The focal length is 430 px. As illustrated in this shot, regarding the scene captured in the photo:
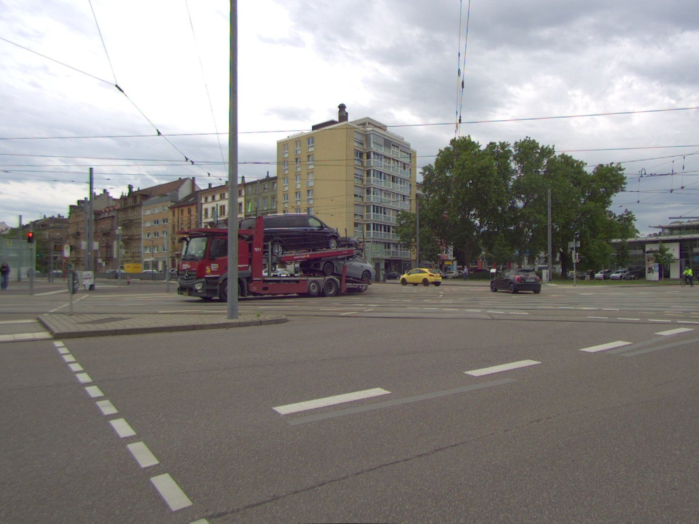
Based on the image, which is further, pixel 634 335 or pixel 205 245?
pixel 205 245

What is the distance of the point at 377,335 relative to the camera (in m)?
8.20

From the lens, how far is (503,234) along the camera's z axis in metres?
60.6

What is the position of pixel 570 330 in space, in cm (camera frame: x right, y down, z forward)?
(460, 138, 890)

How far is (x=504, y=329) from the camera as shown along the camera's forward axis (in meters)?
9.01

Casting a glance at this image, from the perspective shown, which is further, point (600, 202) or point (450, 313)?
point (600, 202)

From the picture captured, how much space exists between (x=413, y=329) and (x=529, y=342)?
2.32 meters

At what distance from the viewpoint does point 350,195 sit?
65644 mm

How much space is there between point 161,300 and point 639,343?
568 inches

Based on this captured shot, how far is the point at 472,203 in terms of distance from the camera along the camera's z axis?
68.8 m

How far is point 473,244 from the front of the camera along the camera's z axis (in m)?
66.9

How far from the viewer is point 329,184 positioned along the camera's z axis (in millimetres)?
66327

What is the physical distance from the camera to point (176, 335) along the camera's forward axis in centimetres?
790

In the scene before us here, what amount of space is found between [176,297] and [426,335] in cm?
1180

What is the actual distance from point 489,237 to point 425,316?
2091 inches

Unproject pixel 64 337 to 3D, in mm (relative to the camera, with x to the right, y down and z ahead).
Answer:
(-4976, 1276, 7526)

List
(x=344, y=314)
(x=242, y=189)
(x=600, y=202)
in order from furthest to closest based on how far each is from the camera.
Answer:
(x=242, y=189), (x=600, y=202), (x=344, y=314)

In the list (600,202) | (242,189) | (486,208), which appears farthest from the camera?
(242,189)

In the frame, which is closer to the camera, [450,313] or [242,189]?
[450,313]

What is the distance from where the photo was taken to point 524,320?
10.2m

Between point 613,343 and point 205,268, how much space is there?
14.1 metres

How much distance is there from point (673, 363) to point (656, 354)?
53 centimetres

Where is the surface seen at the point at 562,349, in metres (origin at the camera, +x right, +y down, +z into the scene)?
(3.55, 1.40, 7.14)
